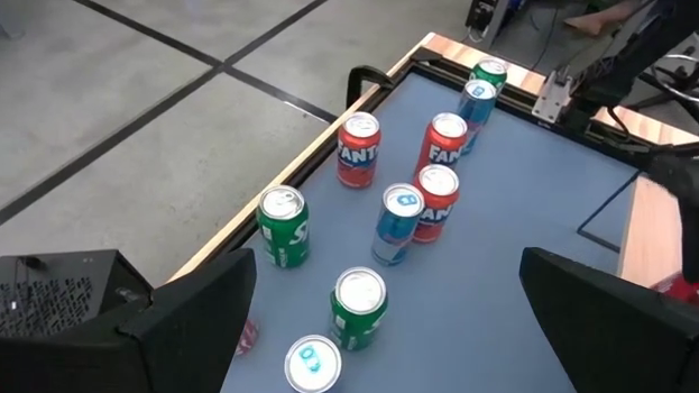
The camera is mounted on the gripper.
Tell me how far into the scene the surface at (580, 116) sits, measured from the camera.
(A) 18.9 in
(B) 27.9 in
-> (B) 27.9 in
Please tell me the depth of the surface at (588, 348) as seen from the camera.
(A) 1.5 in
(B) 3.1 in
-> (B) 3.1 in
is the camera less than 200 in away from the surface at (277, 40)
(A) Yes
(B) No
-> (A) Yes
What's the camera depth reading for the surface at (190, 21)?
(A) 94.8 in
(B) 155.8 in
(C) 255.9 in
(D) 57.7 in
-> (A) 94.8 in
